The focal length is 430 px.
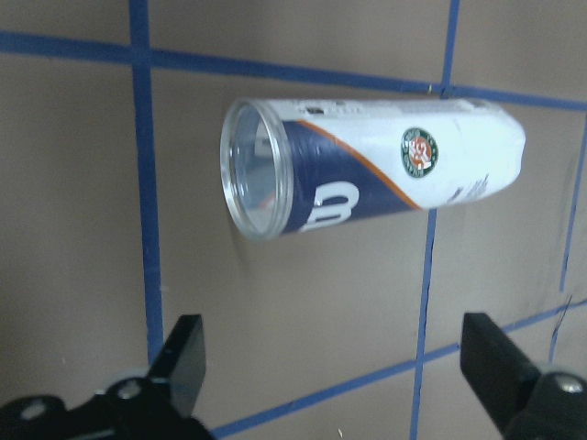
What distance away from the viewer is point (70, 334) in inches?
9.48

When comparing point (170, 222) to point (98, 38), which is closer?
point (98, 38)

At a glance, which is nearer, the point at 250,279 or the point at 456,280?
the point at 250,279

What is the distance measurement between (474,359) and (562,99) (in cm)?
41.9

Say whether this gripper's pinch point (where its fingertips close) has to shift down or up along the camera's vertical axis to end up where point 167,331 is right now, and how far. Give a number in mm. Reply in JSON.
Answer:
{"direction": "down", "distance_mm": 33}

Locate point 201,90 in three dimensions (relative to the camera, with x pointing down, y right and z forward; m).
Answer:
(-0.076, -0.059, 0.253)

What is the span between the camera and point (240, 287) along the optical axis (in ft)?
0.957

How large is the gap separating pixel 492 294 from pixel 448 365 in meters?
0.087

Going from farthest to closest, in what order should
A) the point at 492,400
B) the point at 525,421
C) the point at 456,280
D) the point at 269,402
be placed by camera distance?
the point at 456,280
the point at 269,402
the point at 492,400
the point at 525,421

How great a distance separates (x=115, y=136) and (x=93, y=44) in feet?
0.155

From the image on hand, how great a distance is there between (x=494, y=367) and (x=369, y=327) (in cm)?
24.9

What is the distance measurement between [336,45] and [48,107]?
182 millimetres

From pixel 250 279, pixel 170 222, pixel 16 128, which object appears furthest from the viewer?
pixel 250 279

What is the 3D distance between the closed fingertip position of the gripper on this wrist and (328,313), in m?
0.181

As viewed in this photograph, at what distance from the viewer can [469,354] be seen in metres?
0.138

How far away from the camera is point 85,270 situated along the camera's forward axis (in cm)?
23.9

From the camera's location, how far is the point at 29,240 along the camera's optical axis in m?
0.222

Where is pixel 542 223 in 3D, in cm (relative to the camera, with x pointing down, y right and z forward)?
(0.5, 26.5, 47.0)

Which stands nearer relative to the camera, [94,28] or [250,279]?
[94,28]

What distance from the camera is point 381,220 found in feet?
1.137

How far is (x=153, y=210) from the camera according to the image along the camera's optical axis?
252 millimetres

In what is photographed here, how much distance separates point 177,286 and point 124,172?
3.03 inches

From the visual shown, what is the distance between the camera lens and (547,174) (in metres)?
0.457

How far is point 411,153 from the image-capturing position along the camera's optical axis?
0.833 ft

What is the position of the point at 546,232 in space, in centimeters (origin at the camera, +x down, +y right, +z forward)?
(1.6, 27.3, 47.6)

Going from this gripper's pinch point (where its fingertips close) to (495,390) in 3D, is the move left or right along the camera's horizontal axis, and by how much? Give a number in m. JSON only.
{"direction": "right", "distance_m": 0.042}

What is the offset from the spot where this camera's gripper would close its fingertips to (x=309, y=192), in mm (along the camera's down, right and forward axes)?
(-52, -7, 60)
